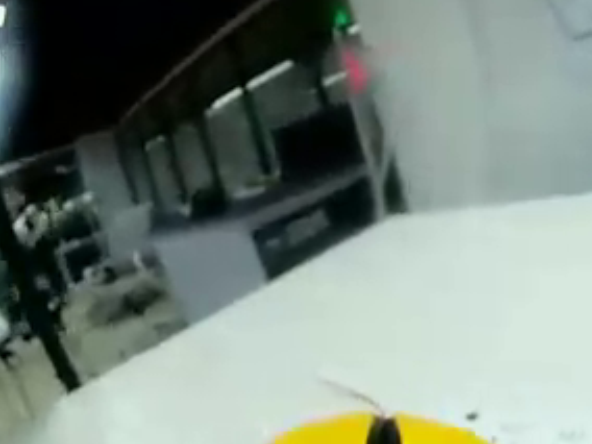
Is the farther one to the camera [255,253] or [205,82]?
[205,82]

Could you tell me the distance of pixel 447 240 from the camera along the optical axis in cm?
73.3

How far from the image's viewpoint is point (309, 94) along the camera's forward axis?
3.88 meters

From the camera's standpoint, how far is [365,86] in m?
2.98

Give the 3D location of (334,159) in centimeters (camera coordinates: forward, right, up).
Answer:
(339.5, 29.6, 48.4)

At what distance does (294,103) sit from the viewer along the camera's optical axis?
13.116ft

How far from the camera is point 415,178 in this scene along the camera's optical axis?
3.01 m

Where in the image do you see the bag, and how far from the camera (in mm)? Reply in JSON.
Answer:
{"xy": [353, 399], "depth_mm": 371}

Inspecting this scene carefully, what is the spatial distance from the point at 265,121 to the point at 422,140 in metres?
1.82

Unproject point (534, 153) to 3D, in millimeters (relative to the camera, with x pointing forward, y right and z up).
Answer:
(2548, 1540, 451)

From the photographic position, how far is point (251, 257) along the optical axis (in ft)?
7.45

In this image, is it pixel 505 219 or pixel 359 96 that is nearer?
pixel 505 219

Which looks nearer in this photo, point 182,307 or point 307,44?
point 182,307

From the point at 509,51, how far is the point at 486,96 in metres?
0.38

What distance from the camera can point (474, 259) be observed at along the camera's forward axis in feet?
1.98

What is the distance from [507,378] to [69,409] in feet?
1.82

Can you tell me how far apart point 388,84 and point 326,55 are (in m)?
0.96

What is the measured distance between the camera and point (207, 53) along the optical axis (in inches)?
174.85
